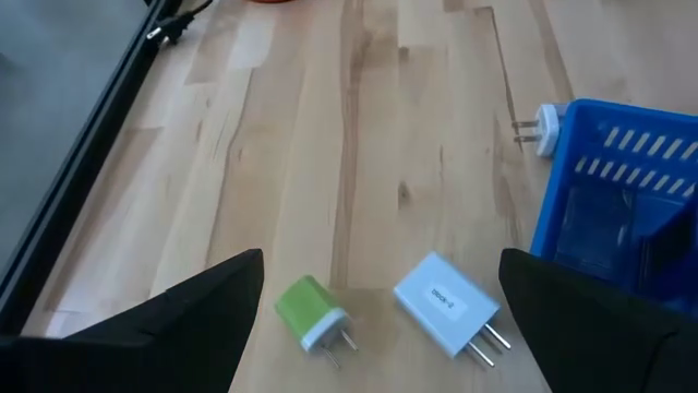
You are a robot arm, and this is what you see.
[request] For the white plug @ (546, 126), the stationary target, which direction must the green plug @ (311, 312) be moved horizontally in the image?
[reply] right
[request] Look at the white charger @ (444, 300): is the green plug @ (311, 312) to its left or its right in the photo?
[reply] left
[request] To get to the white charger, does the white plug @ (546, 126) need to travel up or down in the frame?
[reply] down
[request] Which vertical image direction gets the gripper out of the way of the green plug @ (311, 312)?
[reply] up
